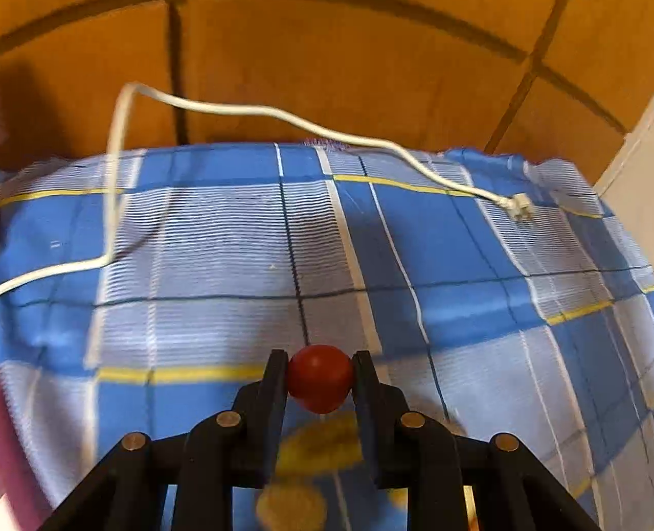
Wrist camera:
By my estimate, the spot at pixel (288, 348) is 17.7 centimeters from the camera.
Measured from the camera, the spot at pixel (71, 248) is 17.4 centimeters away.
The spot at pixel (579, 332) has a depth from the camera of 23.5 centimeters.
Measured from the camera, the spot at pixel (132, 260) is 18.2 centimeters away.
The distance of the spot at pixel (579, 332) from the spot at pixel (526, 389) is about 11.5 centimeters.
The spot at pixel (526, 389) appears at a camera distance of 19.0 centimeters.
The depth of the spot at pixel (148, 279) is 17.9 centimeters.
